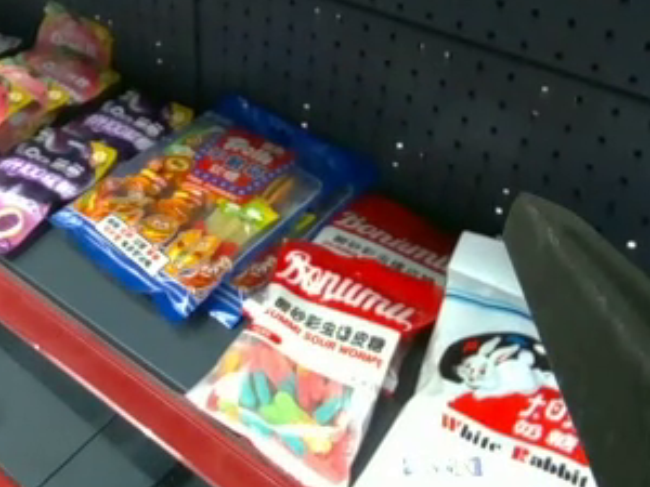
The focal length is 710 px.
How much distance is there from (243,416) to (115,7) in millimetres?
490

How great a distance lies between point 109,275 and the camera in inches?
22.31

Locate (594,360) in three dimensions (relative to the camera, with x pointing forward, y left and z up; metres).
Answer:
(0.110, -0.037, -0.017)

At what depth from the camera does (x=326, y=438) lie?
476 mm

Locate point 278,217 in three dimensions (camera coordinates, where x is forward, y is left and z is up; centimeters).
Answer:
(60.2, 4.0, 2.1)

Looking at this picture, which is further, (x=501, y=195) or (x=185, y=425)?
(x=501, y=195)

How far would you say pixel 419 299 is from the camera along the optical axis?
541 millimetres

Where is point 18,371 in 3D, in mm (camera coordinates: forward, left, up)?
(939, 425, -181)

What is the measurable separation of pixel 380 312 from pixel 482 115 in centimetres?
18.9

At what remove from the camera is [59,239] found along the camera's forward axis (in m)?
0.587

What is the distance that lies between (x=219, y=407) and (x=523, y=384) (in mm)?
199

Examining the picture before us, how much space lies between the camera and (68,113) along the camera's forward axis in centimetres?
72.7

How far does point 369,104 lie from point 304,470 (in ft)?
1.079

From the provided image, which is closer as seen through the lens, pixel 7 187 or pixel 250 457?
pixel 250 457

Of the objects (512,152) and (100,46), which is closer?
(512,152)

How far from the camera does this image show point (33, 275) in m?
0.561

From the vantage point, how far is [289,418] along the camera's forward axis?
1.584 ft

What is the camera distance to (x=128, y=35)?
765 mm

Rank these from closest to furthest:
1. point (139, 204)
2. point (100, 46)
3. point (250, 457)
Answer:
point (250, 457)
point (139, 204)
point (100, 46)

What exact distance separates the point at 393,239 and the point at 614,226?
161 millimetres

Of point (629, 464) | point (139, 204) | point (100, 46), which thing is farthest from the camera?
point (100, 46)

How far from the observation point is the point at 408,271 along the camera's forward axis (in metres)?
0.575

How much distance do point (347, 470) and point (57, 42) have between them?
0.613m
